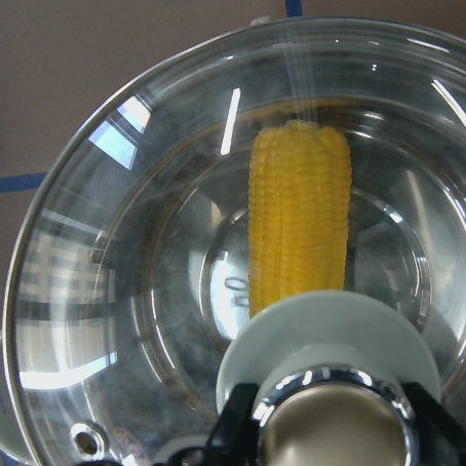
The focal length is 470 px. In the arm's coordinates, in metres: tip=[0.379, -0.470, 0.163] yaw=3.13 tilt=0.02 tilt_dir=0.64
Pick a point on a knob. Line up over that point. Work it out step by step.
Knob: pixel (332, 428)
Where the gripper would land: (326, 406)
Error right in the image ≈ 0.000 m
Error up in the image ≈ 0.008 m (measured in the arm's xy plane; from this camera angle, the point appears below the landing spot)
Image right, in the arm's axes = (cos(yaw), sin(yaw)) = (cos(3.13), sin(3.13)) = (-1.000, 0.012)
Image up, in the arm's axes = (-sin(yaw), cos(yaw)) = (-0.012, -1.000)
Move = error right × image right + error up × image up = 0.000 × (-1.000, 0.012) + 0.008 × (-0.012, -1.000) = (0.000, -0.008) m
New position = tip + move = (0.379, -0.470) + (0.000, -0.008) = (0.379, -0.478) m
Length of the move = √(0.000² + (-0.008)²) = 0.008 m
Lined up before moving (within 0.02 m)? 0.008 < 0.02, so yes
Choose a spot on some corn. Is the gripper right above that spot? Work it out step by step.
Corn: pixel (299, 221)
Where the gripper would land: (326, 406)
Error right in the image ≈ -0.009 m
Error up in the image ≈ 0.057 m
Image right, in the arm's axes = (cos(yaw), sin(yaw)) = (cos(3.13), sin(3.13)) = (-1.000, 0.012)
Image up, in the arm's axes = (-sin(yaw), cos(yaw)) = (-0.012, -1.000)
Move = error right × image right + error up × image up = -0.009 × (-1.000, 0.012) + 0.057 × (-0.012, -1.000) = (0.008, -0.057) m
New position = tip + move = (0.379, -0.470) + (0.008, -0.057) = (0.387, -0.527) m
Length of the move = √(0.008² + (-0.057)²) = 0.058 m
Lined up (within 0.02 m)? 0.058 ≥ 0.02, so no
